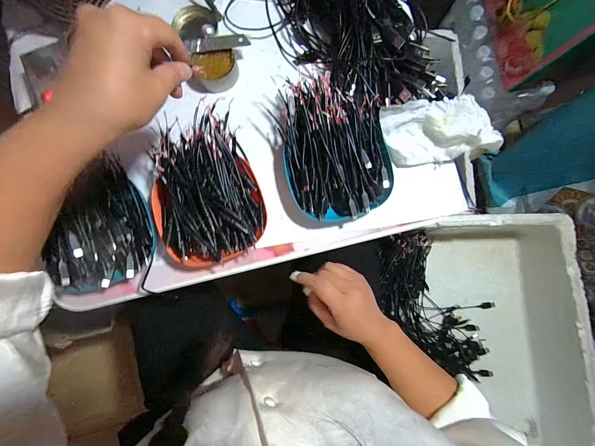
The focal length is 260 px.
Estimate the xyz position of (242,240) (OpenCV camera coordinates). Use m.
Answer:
(-0.068, 0.022, 0.328)

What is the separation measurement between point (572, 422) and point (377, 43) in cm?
85.4

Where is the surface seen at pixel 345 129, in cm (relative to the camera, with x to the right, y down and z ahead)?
(6.2, -12.0, 33.8)

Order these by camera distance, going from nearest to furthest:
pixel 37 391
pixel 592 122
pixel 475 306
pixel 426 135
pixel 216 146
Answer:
1. pixel 37 391
2. pixel 216 146
3. pixel 426 135
4. pixel 592 122
5. pixel 475 306

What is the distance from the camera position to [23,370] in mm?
196

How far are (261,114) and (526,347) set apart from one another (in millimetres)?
812

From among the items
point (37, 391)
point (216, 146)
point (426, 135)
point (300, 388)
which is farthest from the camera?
point (426, 135)

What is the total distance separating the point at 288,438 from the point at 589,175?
0.73 m

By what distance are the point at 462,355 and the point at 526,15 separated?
811 mm

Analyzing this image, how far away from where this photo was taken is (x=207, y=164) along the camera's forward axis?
328mm

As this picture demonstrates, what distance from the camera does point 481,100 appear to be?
716 mm

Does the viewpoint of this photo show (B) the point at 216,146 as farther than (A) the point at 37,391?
Yes

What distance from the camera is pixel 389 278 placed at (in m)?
0.63

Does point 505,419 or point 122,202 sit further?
point 505,419

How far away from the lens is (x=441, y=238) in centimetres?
71.0

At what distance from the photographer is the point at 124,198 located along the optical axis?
0.33 m

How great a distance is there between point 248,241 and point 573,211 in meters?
0.72

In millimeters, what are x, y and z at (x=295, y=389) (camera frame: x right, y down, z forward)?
(-2, 172, 270)

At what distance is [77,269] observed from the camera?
0.31 meters

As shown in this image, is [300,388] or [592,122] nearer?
[300,388]

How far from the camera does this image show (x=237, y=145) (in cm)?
37.5

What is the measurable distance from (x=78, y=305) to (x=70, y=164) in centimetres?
25.5

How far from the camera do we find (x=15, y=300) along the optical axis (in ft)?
0.59
